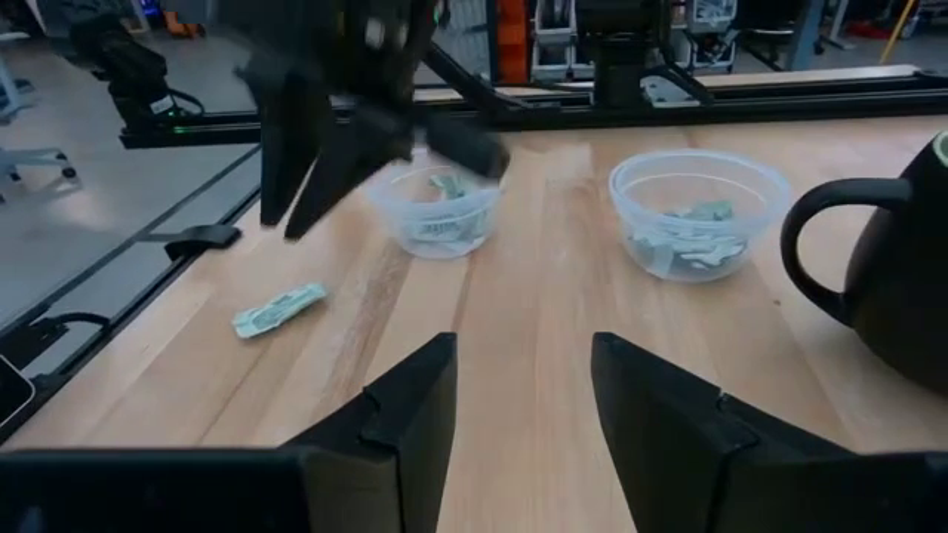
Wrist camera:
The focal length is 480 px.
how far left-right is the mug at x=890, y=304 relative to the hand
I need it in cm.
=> From here, 17.3 cm to the right.
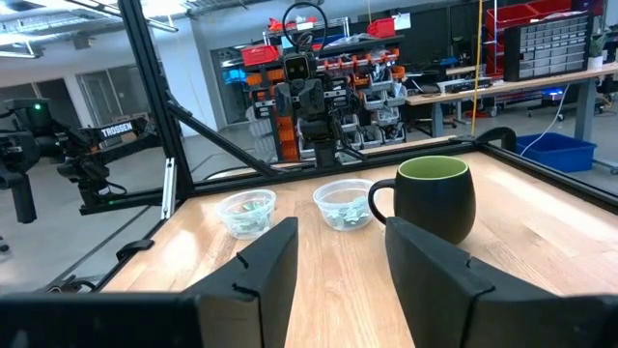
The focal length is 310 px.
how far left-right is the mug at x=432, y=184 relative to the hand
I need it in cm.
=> From here, 12.9 cm to the right.
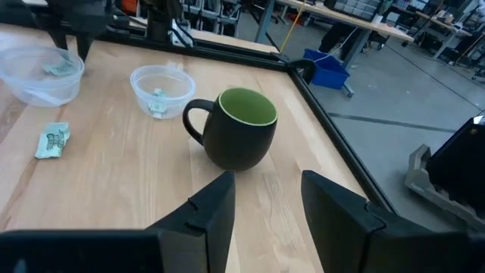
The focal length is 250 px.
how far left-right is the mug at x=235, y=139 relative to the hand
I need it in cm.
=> From here, 2.2 cm to the left.
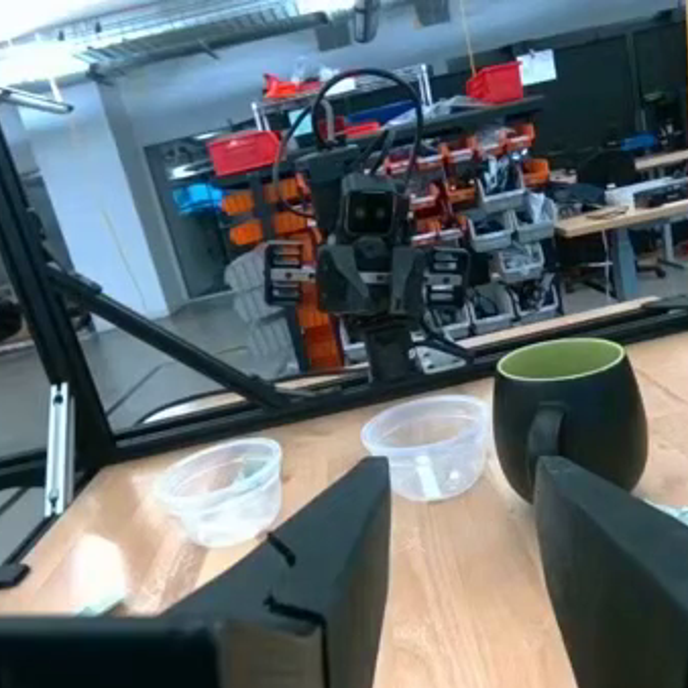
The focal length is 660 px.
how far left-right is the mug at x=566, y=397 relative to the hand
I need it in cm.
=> From here, 8.6 cm to the right.
